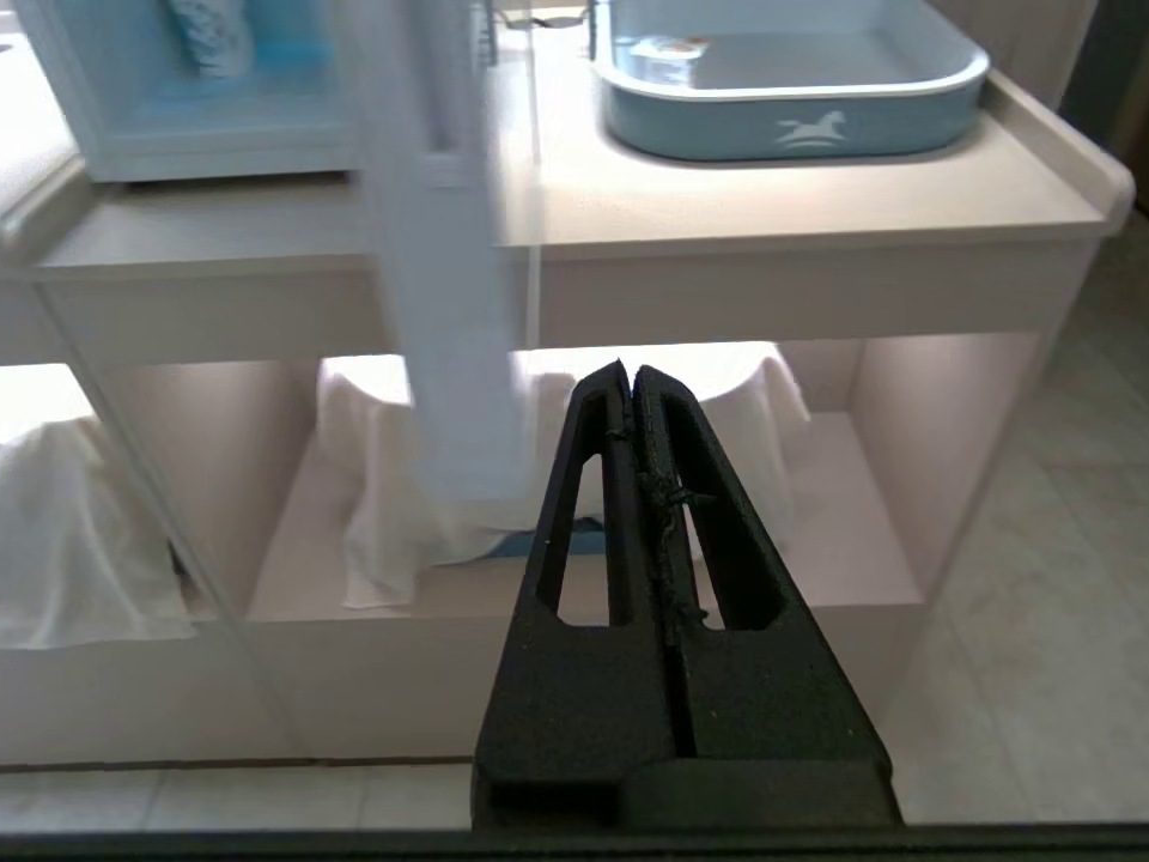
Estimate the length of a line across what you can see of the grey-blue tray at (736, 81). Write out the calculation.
Real size ≈ 33.0 cm
Endpoints: (596, 81), (984, 81)
Apparent size = 984 - 596 = 388 px
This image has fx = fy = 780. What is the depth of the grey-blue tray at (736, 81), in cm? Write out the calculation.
Depth = focal length * real size / apparent size = 780 * 33.0 / 388 = 66.3 cm
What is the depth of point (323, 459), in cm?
112.3
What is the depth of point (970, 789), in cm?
115.7
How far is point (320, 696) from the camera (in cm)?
106.4
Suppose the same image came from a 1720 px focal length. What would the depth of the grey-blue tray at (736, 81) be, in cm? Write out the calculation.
Depth = focal length * real size / apparent size = 1720 * 33.0 / 388 = 146.3 cm
